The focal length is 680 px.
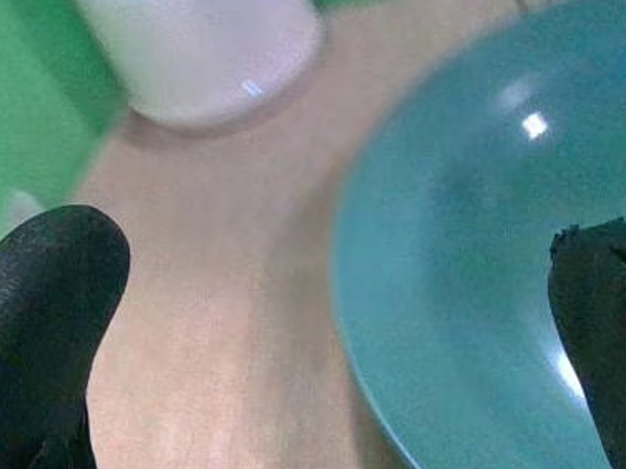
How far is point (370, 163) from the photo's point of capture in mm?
229

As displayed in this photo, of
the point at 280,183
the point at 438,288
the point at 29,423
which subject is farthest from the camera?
the point at 280,183

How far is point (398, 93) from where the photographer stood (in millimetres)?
306

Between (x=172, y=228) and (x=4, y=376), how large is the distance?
0.226 m

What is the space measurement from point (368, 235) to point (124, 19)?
0.152 metres

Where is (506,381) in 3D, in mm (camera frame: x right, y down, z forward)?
(50, 38, 181)

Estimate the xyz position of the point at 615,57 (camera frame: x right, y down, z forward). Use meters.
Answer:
(0.108, -0.063, 0.242)

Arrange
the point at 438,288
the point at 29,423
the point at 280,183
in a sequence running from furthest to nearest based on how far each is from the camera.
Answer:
the point at 280,183 → the point at 438,288 → the point at 29,423

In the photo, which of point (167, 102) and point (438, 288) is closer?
point (438, 288)

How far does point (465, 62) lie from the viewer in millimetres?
250

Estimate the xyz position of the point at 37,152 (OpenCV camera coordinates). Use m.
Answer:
(-0.125, -0.037, 0.299)

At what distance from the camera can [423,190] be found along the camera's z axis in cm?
22.5

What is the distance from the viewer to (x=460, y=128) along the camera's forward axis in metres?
0.237

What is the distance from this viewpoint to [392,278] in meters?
0.203

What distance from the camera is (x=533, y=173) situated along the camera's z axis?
232mm

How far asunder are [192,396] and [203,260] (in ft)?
0.199

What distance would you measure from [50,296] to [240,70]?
24.1 cm

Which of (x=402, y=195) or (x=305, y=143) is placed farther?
(x=305, y=143)

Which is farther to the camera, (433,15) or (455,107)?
(433,15)

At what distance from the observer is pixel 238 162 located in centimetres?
30.6

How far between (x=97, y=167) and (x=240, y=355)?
0.501 ft

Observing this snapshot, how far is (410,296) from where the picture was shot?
19.9 centimetres

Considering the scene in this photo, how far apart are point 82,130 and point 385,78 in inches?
5.89
